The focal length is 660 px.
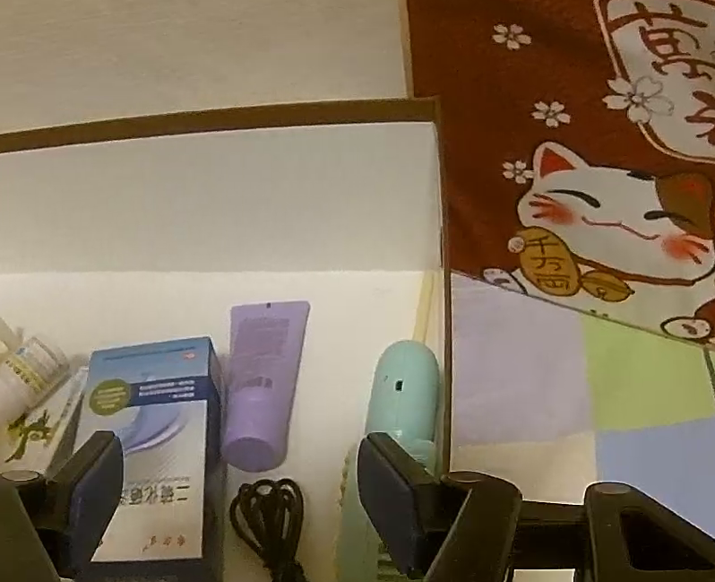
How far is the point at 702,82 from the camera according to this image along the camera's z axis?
0.25 metres

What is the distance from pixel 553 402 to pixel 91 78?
0.42 meters

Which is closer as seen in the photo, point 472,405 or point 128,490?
point 128,490

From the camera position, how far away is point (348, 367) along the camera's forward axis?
1.157 feet

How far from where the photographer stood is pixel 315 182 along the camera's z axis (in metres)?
0.35

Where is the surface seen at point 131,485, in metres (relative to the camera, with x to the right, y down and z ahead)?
(-0.095, 0.084, 0.268)

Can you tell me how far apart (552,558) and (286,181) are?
0.941 feet

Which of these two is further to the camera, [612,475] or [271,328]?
[271,328]

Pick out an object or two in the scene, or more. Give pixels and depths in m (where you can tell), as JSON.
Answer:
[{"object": "black cable", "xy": [274, 527]}, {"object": "red cushion", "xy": [646, 97], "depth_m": 0.269}]

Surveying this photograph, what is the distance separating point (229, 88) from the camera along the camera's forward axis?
50.3 cm

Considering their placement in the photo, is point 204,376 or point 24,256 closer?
point 204,376

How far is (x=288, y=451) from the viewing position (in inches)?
12.46

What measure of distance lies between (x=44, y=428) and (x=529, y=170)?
27.4 cm

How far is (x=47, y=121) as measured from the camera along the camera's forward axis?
0.52 meters

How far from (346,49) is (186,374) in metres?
0.29

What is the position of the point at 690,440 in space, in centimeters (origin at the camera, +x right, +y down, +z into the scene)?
(17.0, 7.3, 30.3)

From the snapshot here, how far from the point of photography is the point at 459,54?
29.8 cm

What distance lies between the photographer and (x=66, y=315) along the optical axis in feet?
1.30
